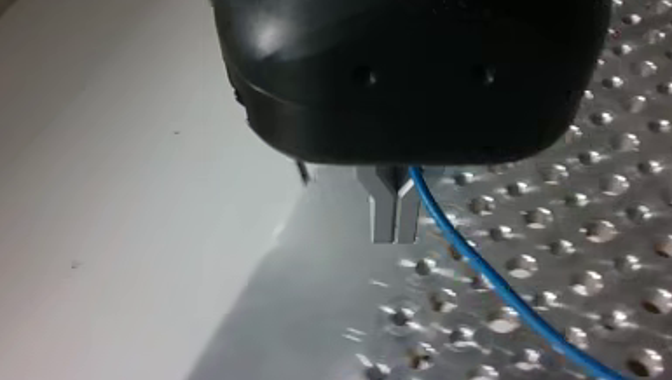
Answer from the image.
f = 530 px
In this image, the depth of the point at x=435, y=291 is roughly 18 cm.
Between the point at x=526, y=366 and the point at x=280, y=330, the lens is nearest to the point at x=526, y=366.
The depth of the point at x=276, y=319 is 19 cm.
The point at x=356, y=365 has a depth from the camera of 17 cm.
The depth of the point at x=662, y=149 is 19 cm.
